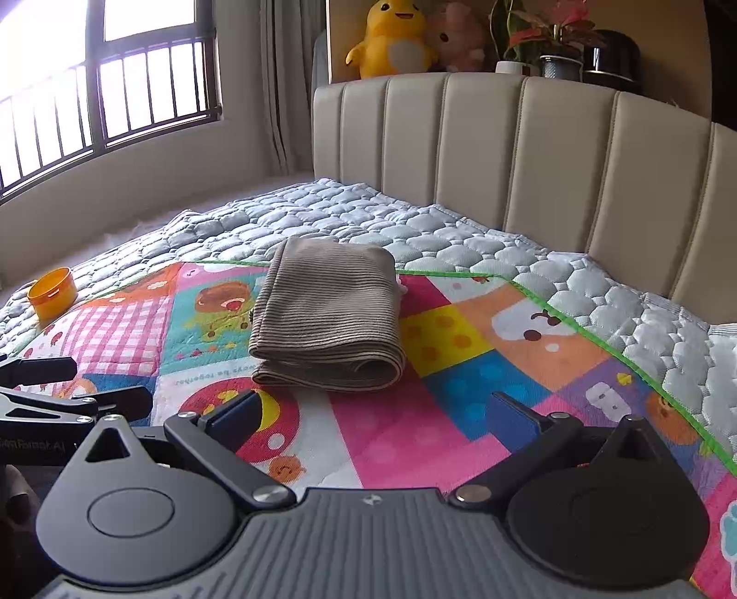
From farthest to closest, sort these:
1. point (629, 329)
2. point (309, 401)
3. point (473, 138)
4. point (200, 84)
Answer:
point (200, 84) → point (473, 138) → point (629, 329) → point (309, 401)

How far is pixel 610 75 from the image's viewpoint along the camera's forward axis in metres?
0.60

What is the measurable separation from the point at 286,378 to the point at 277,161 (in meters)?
1.72

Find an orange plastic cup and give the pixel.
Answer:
(51, 292)

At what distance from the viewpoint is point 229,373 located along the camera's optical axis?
357 mm

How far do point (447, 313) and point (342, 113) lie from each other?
782 millimetres

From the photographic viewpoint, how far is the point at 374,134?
33.22 inches

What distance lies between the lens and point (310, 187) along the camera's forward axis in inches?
38.38

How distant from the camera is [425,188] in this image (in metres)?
0.78

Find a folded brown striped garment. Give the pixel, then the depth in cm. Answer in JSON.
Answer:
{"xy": [327, 317], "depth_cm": 34.8}

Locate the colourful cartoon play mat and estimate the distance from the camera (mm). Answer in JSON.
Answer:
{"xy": [465, 368], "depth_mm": 351}

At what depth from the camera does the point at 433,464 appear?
0.845ft

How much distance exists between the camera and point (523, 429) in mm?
99

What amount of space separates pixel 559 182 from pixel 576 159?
0.06m

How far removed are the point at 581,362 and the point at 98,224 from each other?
189.9 cm

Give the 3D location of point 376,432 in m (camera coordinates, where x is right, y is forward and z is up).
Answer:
(0.004, 0.295, -0.107)

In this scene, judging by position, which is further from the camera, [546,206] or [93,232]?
[93,232]

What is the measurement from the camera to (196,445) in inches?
2.79

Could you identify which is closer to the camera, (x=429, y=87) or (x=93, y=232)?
(x=429, y=87)

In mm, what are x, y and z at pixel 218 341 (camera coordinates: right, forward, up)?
(-193, 403, -37)
